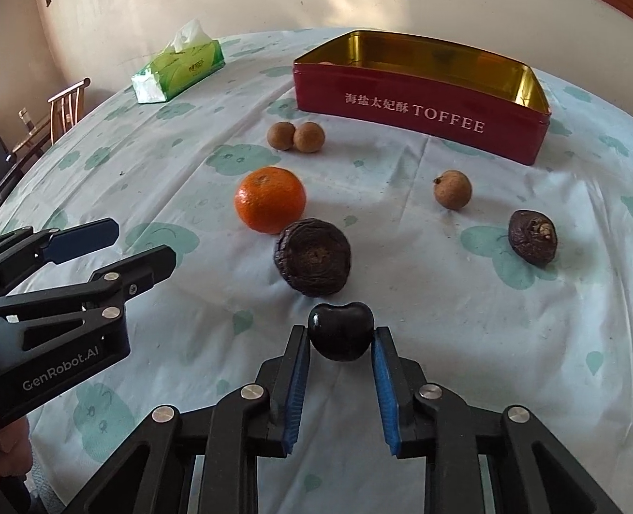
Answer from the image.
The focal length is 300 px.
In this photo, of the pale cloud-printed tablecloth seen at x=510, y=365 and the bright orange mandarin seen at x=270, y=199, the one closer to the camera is the pale cloud-printed tablecloth.
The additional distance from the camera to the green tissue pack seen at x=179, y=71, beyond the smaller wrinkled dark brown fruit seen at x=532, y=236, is 0.205 metres.
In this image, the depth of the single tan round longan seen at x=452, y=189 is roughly 0.160 metres.
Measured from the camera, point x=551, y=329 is 0.119 metres away.
